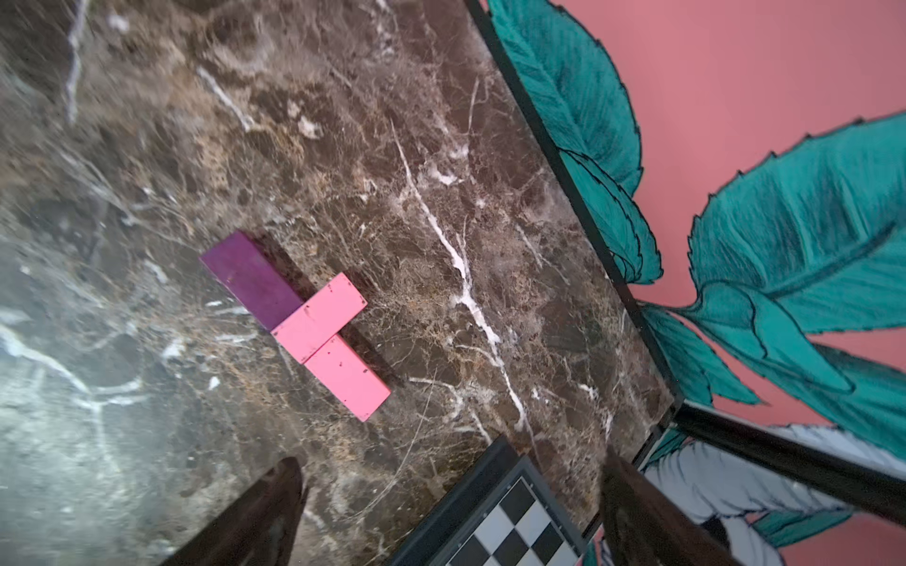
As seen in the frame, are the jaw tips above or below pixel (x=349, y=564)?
above
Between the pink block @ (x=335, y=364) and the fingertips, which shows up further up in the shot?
the pink block @ (x=335, y=364)
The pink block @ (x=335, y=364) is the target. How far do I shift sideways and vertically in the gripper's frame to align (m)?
0.084 m to the left; 0.060 m down
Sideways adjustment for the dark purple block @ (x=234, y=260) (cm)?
14.0 cm to the left
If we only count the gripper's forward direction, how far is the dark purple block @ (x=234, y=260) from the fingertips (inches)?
5.0 in
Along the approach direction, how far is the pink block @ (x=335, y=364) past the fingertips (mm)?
121 mm
